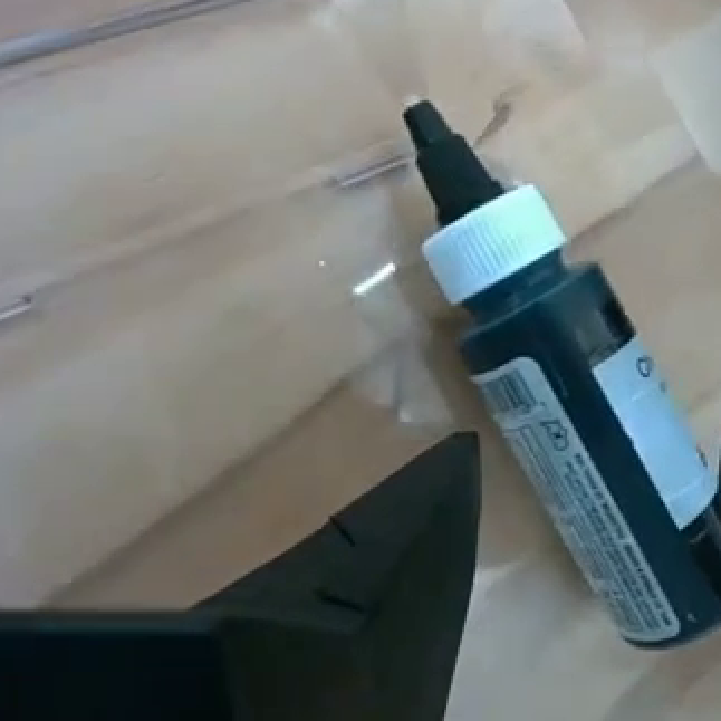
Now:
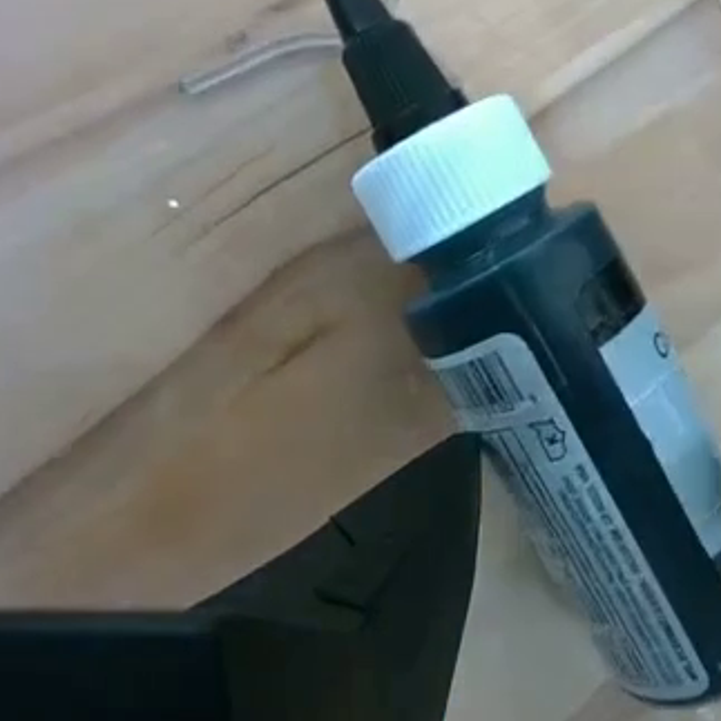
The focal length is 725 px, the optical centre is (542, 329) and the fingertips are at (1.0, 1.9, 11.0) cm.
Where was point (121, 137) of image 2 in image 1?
[283, 216]
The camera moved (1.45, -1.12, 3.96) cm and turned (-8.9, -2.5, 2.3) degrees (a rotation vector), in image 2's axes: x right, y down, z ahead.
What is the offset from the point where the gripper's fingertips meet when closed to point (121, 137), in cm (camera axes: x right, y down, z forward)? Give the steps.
In image 1: (283, 216)
Lens distortion: small
With the camera's turn undone = (283, 216) rotated by (8.9, 2.5, -2.3) degrees = (303, 110)
Parallax in x = 303 − 121 = 182 px
Pixels from centre = 303 − 542 = -239 px
Depth = (focal length × move right − pixels from centre × move ahead) / parallax = (725 × 1.45 − (-239) × 3.96) / 182 = (1051.25 − (-946.44)) / 182 = 1997.69 / 182 = 11.0 cm
Right of the camera = (x − centre x) × depth / focal length = (121 − 542) × 11.0 / 725 = -6.4 cm
Down from the camera = (y − centre y) × depth / focal length = (137 − 329) × 11.0 / 725 = -2.9 cm
From the fingertips = (right, down, depth) − fingertips = (-6.4, -2.9, 11.0) − (1.0, 1.9, 11.0) = (-7.4, -4.8, 0.0) cm
If I closed now, would that point be between the fingertips? no
